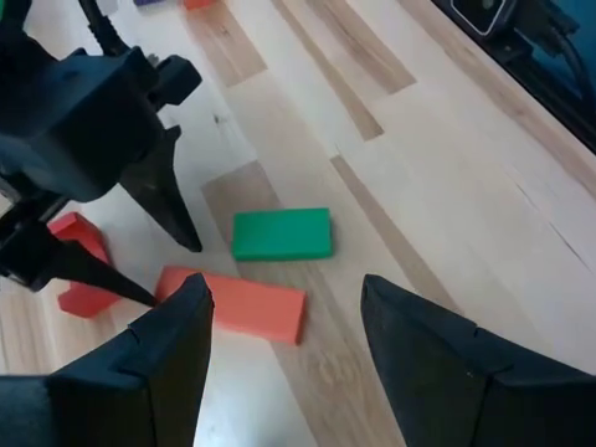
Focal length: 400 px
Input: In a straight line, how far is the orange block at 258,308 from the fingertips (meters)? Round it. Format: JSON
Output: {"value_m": 0.12}
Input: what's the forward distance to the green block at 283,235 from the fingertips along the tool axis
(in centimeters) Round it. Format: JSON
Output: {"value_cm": 13}
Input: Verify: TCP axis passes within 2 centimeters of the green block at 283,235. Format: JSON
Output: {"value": false}
